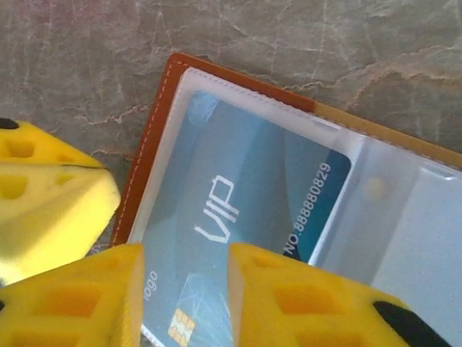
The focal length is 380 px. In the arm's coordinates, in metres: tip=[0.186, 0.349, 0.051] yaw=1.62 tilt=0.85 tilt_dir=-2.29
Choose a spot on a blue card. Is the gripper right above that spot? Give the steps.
Blue card: at (246, 180)
Going straight down, the gripper lands at: (239, 243)
Offset right in the image ~ 0.003 m
Offset up in the image ~ 0.019 m
Image right, in the arm's axes = (cos(yaw), sin(yaw)) = (cos(1.62), sin(1.62)) = (-0.049, 0.999)
Image up, in the arm's axes = (-sin(yaw), cos(yaw)) = (-0.999, -0.049)
Move = offset right * image right + offset up * image up = 0.003 * (-0.049, 0.999) + 0.019 * (-0.999, -0.049) = (-0.019, 0.002) m
New position = tip + move = (0.186, 0.349) + (-0.019, 0.002) = (0.167, 0.351) m
Distance to move = sqrt((-0.019)**2 + 0.002**2) = 0.019 m
Lined up (within 0.02 m)? 0.019 < 0.02, so yes
